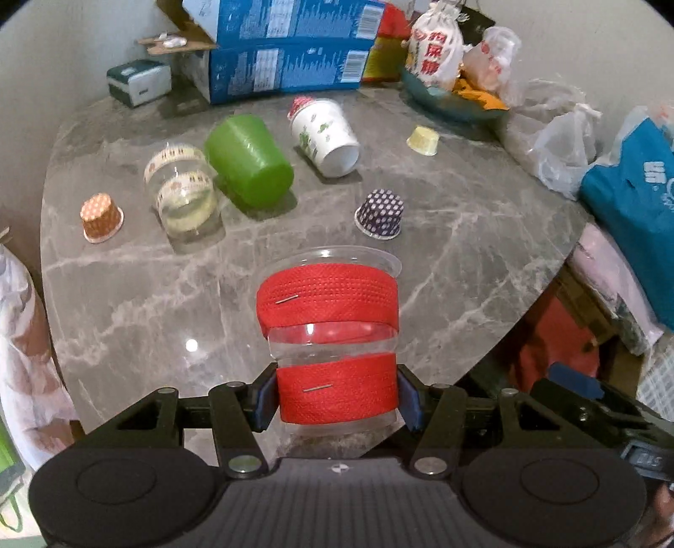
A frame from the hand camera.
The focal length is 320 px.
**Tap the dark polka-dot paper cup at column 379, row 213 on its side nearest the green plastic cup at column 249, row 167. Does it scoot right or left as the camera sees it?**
right

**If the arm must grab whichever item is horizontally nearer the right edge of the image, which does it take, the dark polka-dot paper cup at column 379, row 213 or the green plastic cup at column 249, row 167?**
the dark polka-dot paper cup

